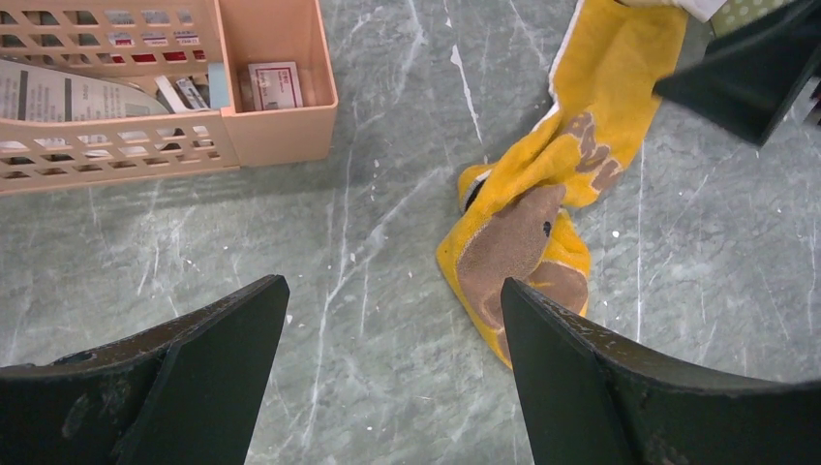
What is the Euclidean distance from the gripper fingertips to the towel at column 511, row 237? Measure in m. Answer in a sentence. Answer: I estimate 0.182m.
